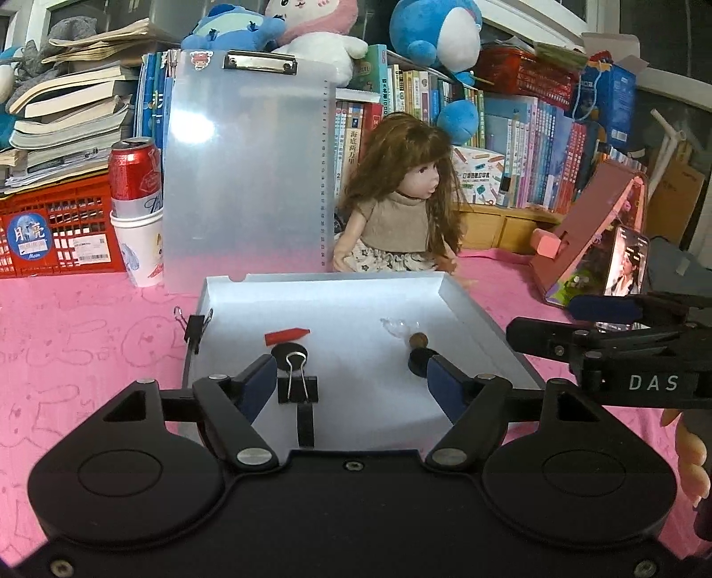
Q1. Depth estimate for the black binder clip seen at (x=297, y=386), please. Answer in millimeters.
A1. That's 259 millimeters.

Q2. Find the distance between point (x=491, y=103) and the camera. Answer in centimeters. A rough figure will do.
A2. Roughly 57 centimeters from the viewpoint.

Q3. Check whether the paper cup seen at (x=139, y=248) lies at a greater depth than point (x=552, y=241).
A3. No.

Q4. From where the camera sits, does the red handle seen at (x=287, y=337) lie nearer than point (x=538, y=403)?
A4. No.

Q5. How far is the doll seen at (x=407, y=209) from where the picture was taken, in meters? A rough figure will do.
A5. Looks like 0.43 meters.

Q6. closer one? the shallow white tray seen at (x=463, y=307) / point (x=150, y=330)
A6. Point (x=150, y=330).

